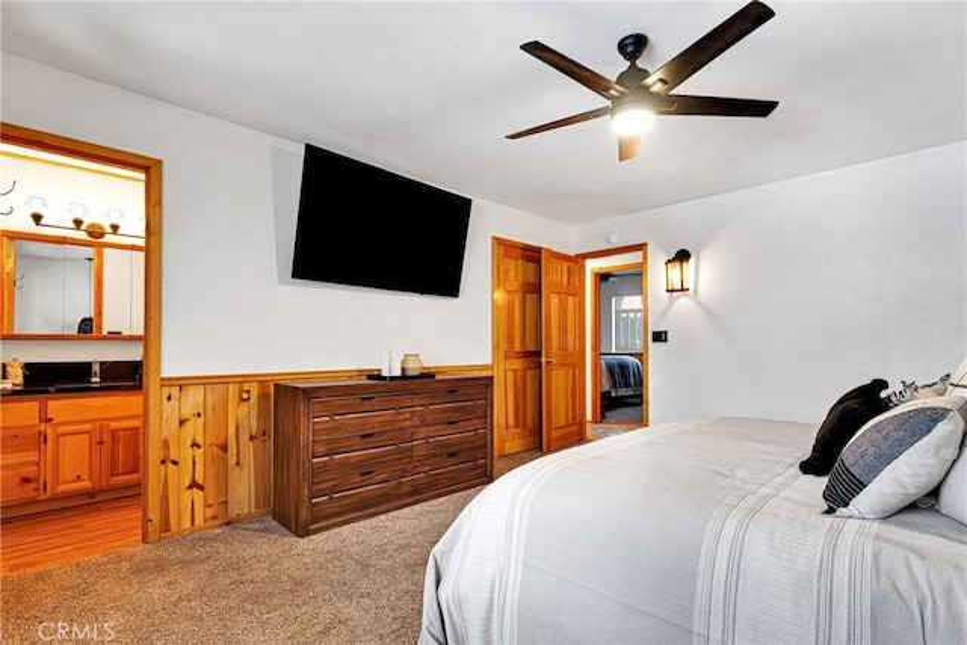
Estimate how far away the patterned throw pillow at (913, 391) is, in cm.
190.6
